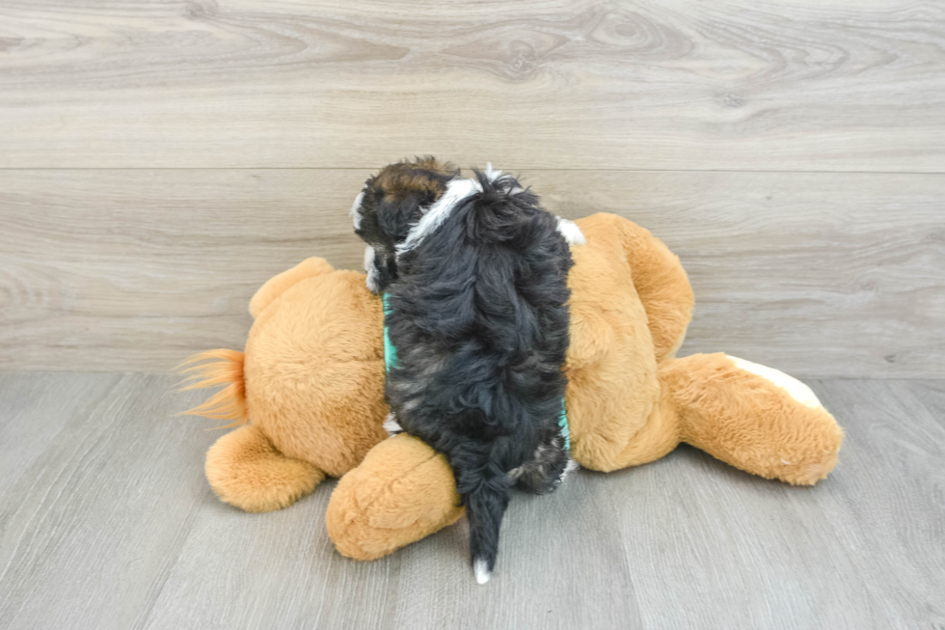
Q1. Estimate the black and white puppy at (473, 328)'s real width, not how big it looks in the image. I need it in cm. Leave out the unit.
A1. 11.5

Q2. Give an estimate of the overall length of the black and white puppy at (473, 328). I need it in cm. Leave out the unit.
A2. 27.3

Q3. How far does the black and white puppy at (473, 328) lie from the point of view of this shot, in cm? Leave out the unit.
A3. 50.3

